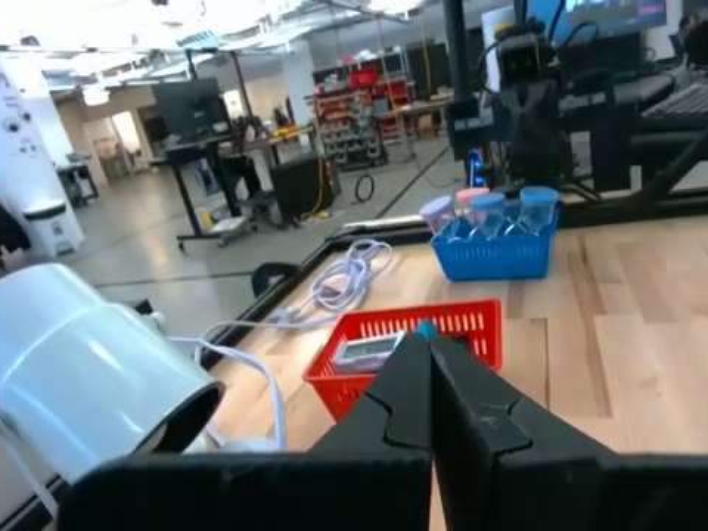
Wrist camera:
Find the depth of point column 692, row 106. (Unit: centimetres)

I'd estimate 89.3 cm.

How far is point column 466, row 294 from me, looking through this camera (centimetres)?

Looks like 57.7 cm.

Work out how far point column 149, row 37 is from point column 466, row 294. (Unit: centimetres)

Straight line: 536.1 cm.

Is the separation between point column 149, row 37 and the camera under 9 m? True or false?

true

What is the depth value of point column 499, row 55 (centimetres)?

Roughly 56.2 cm from the viewpoint.

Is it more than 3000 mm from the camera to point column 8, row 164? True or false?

true

